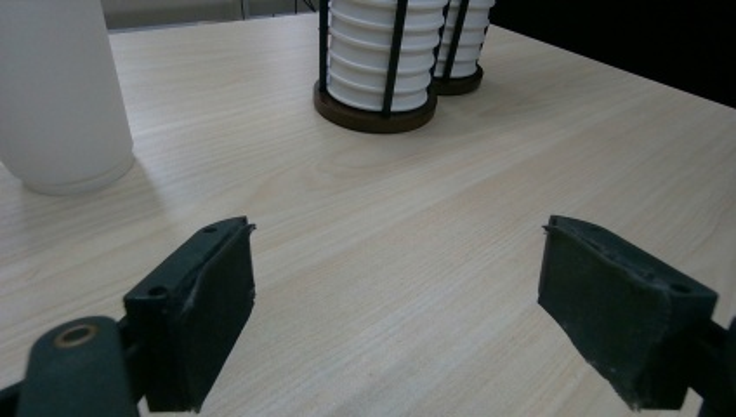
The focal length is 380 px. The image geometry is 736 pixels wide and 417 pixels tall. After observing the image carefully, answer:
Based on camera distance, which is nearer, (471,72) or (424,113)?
(424,113)

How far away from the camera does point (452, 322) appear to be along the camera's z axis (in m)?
0.17

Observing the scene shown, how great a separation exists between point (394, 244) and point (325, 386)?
0.280ft

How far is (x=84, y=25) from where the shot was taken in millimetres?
176

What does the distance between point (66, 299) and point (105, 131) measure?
0.10 meters

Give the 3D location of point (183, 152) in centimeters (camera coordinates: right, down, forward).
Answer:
(-12.6, -3.9, 25.7)

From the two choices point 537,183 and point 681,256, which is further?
point 537,183

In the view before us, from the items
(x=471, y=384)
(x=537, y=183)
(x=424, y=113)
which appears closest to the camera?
(x=471, y=384)

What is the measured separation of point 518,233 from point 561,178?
0.264ft

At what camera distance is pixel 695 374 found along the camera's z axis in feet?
0.21

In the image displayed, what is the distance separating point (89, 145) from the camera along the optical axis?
204 mm

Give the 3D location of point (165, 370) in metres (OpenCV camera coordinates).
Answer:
(-0.035, 0.028, 0.065)

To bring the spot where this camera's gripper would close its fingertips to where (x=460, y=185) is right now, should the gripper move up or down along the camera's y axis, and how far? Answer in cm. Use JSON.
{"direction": "up", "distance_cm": 2.4}

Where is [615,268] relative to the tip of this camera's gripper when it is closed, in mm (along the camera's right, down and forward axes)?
(38, 4, -41)

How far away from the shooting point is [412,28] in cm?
25.5

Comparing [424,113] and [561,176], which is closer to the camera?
[561,176]

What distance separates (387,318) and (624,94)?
39.8 cm

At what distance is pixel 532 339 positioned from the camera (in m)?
0.17

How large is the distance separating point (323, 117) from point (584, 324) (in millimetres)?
261

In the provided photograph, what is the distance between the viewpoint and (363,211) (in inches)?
8.91

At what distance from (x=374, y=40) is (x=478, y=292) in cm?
18.1

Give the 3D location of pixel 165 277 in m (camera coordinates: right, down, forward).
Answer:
(-0.037, 0.012, 0.068)

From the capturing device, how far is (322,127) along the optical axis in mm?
297

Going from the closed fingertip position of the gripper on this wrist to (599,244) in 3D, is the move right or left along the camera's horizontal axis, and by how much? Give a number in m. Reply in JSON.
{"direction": "right", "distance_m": 0.039}

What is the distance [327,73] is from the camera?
0.30 m

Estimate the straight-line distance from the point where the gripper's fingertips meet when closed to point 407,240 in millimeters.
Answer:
98

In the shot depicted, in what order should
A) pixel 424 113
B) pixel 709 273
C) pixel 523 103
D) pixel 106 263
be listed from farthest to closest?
1. pixel 523 103
2. pixel 424 113
3. pixel 709 273
4. pixel 106 263
